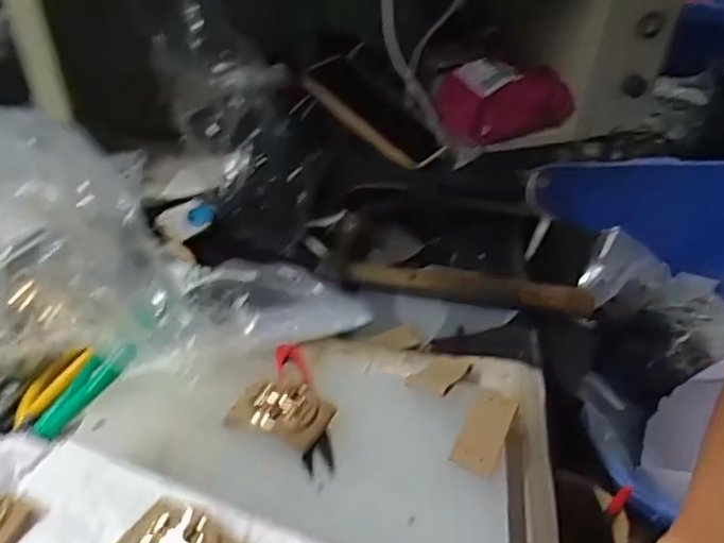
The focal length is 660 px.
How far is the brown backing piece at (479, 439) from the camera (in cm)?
41.0
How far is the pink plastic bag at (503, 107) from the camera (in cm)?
76.8
